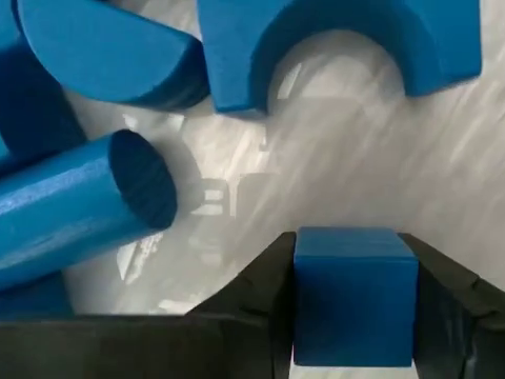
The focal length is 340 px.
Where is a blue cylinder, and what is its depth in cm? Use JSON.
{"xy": [60, 220], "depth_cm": 7.8}
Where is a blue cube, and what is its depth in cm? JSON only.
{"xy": [355, 300], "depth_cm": 8.2}
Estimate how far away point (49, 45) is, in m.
0.07
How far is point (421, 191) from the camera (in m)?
0.11
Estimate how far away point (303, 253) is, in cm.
8.2
